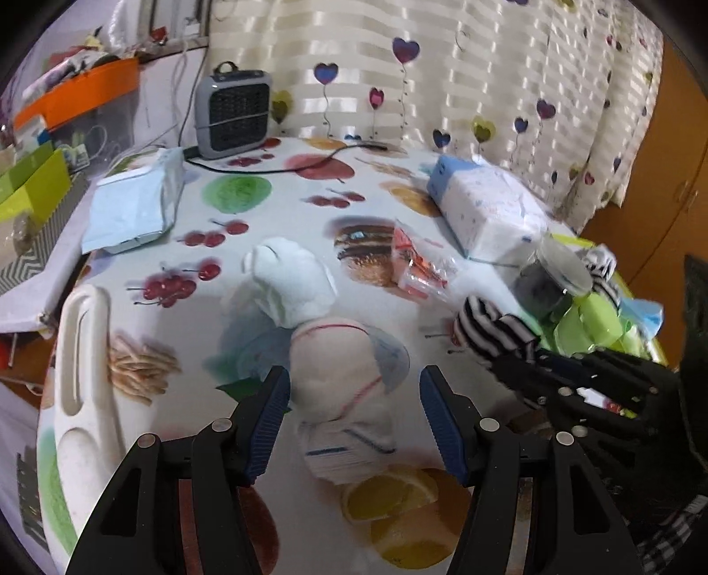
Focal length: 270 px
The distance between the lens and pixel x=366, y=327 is 0.189 meters.
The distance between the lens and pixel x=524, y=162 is 0.644 meters.
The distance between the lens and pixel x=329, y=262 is 0.222 meters.
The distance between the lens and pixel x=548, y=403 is 0.105 meters.
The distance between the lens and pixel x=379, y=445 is 0.107 meters.
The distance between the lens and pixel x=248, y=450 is 0.068 meters.
